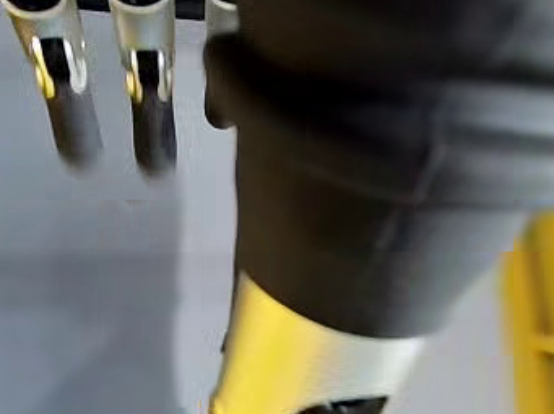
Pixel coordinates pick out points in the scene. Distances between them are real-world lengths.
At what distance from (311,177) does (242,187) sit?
0.014m

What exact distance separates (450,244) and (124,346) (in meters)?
0.676

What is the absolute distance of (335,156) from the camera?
68 millimetres

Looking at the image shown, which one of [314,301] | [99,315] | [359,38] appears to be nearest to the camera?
[359,38]

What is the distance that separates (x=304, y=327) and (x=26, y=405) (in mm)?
646

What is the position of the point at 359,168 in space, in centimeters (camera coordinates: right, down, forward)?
(1.1, -0.5, 6.8)

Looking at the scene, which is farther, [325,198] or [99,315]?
[99,315]

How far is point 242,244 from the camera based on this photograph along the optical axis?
90mm

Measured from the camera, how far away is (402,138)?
0.066 m

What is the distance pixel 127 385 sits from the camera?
662mm

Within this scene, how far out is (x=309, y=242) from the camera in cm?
8.0

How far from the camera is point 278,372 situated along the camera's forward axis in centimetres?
12.0

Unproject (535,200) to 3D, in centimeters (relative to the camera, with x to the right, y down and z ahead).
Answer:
(3.4, -0.1, 7.2)

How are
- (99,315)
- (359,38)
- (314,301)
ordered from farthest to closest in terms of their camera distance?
(99,315) → (314,301) → (359,38)

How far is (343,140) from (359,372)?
2.61 inches

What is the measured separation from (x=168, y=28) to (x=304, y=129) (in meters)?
0.073

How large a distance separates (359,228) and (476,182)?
0.017 meters

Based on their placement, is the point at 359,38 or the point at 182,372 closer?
the point at 359,38

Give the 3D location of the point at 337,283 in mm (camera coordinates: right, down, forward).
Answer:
(10, 13, 83)

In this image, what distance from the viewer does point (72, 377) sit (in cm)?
63.4

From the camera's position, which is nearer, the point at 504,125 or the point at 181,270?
the point at 504,125

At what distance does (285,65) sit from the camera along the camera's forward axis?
0.066 m

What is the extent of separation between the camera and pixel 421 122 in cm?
6.5
